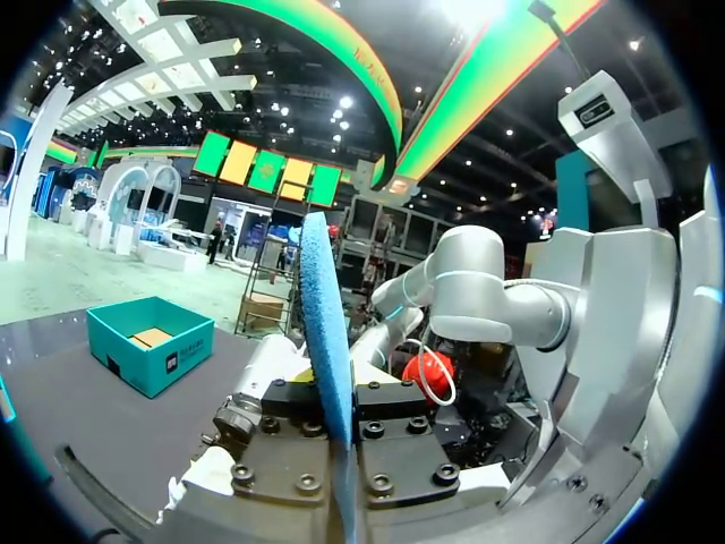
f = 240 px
For this photo, is the surface at x=454, y=95 or the surface at x=549, y=256 closer to the camera? surface at x=549, y=256
How far from the camera would you say the surface at x=272, y=127 is, in mm? Leave out the unit. 6143
Camera-wise, the surface at x=232, y=401 or the surface at x=398, y=292, which is closer? surface at x=232, y=401
What distance separates the surface at x=373, y=348 from the camera, in mm? Leave out the unit. 595
How much is the distance from the surface at x=272, y=127 to the surface at x=266, y=328, in mm? Leave out the unit. 6180
What's the distance to the surface at x=266, y=328 from the camera position, in mm? Leave out the unit. 3122
If you measured straight from the surface at x=398, y=292 to the surface at x=454, y=95 with a ruler, what would you get, in mm? Leave out the unit. 4322
